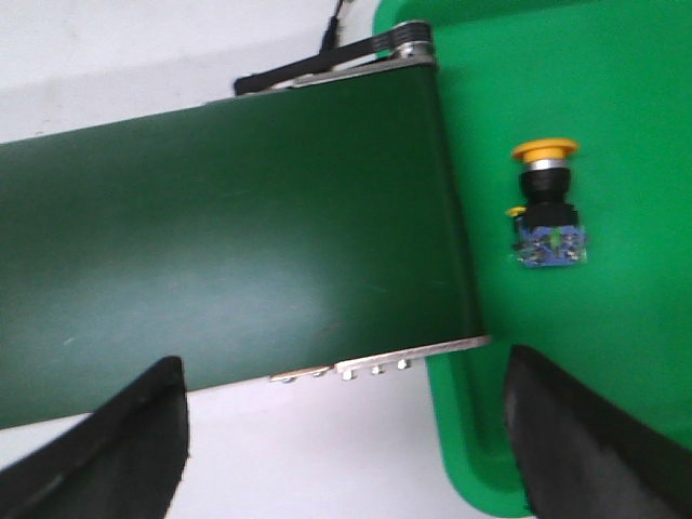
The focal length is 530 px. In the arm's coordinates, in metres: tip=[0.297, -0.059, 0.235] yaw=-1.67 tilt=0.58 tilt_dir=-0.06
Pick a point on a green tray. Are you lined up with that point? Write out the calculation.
Green tray: pixel (595, 72)
Spot straight below the gripper: (363, 375)
Offset right in the picture ~ 0.160 m
Offset up in the picture ~ 0.196 m
Picture right, in the arm's axes = (cos(yaw), sin(yaw)) = (cos(-1.67), sin(-1.67)) = (-0.099, -0.995)
Picture up, in the arm's axes = (-sin(yaw), cos(yaw)) = (0.995, -0.099)
Move = offset right * picture right + offset up * picture up = 0.160 * (-0.099, -0.995) + 0.196 * (0.995, -0.099) = (0.179, -0.179) m
Goal = tip + move = (0.297, -0.059) + (0.179, -0.179) = (0.476, -0.238) m
Length of the move = sqrt(0.179**2 + (-0.179)**2) = 0.253 m
Lined up (within 0.02 m)? 0.253 >= 0.02, so no
